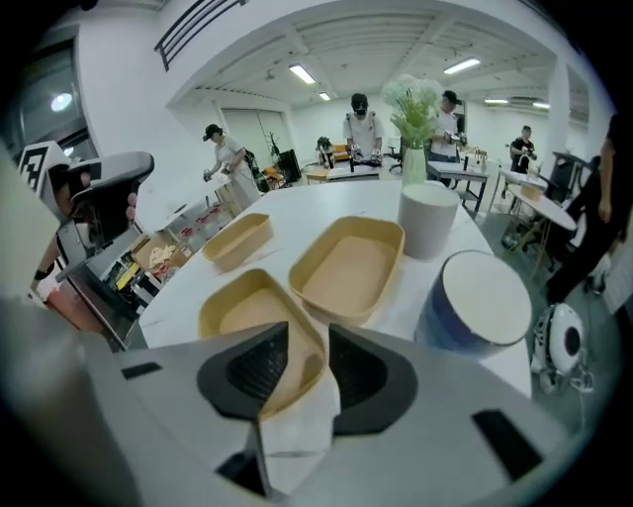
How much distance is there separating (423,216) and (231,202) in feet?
8.375

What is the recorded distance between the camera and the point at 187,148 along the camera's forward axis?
1.687m

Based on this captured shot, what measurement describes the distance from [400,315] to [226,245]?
385 mm

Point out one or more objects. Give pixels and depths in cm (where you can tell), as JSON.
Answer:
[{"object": "blue cup", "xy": [480, 298]}, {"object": "white mug", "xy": [427, 219], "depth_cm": 14.6}]

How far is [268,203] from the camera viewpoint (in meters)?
0.541

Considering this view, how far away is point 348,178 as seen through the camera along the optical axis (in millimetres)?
1578

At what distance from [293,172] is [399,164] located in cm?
330.3

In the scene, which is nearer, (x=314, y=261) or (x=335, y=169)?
(x=314, y=261)

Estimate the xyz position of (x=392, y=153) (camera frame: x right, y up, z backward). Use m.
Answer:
(2.396, 2.804, -3.445)

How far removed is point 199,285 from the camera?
28.1 centimetres

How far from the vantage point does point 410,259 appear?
0.199m

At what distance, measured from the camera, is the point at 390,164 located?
13.093 feet

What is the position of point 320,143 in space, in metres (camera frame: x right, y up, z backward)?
(0.319, 2.649, -3.120)

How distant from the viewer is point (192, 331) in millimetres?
195

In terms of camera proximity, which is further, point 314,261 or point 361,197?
point 361,197

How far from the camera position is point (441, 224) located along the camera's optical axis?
0.139 m

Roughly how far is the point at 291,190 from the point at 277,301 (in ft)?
1.650

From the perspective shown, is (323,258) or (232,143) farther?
(232,143)
